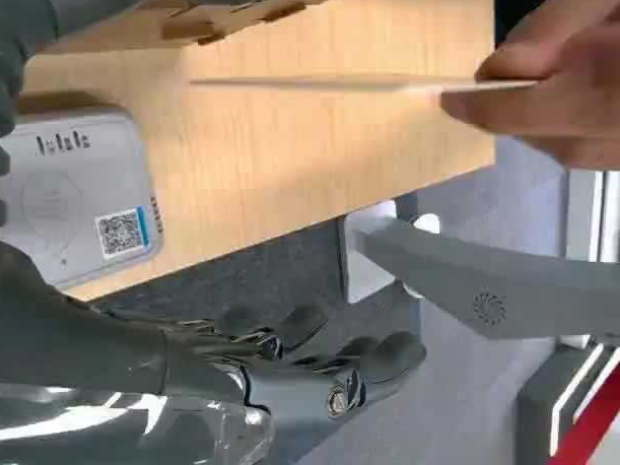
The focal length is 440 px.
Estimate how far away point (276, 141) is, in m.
0.331
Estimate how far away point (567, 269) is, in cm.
108.7
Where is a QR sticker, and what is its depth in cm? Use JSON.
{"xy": [119, 226], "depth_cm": 23.1}
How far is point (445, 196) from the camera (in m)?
1.890
